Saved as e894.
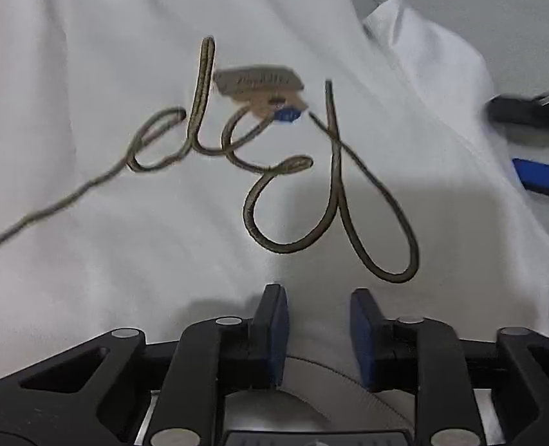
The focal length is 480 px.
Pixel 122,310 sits 0.158 m from the camera.
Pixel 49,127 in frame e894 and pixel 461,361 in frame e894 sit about 0.198 m from each other.
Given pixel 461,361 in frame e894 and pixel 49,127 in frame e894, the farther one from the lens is pixel 49,127 in frame e894.
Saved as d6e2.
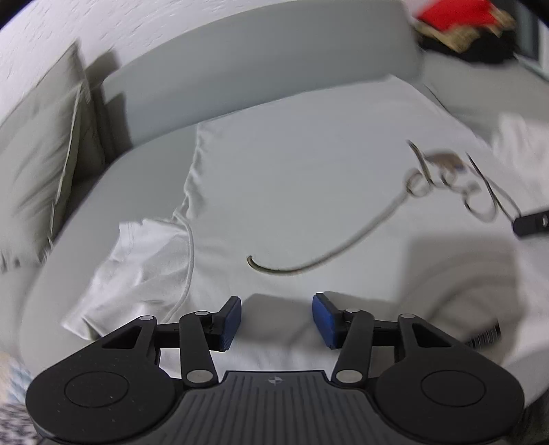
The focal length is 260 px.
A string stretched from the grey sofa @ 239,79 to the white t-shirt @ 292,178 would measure 0.395 m.
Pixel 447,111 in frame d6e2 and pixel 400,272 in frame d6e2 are 0.402 m apart.
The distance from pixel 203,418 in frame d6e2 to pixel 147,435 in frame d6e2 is 0.014 m.
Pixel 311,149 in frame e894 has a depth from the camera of 0.221 m.
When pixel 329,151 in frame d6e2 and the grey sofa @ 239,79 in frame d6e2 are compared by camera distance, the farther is the grey sofa @ 239,79 in frame d6e2.
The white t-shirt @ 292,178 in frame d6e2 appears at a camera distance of 0.277 m.
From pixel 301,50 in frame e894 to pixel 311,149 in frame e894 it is 0.094 m.
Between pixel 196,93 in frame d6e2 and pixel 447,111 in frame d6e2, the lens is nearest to pixel 447,111 in frame d6e2.
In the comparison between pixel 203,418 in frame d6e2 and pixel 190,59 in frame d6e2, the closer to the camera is pixel 203,418 in frame d6e2.
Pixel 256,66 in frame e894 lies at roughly 0.259 m from the camera.
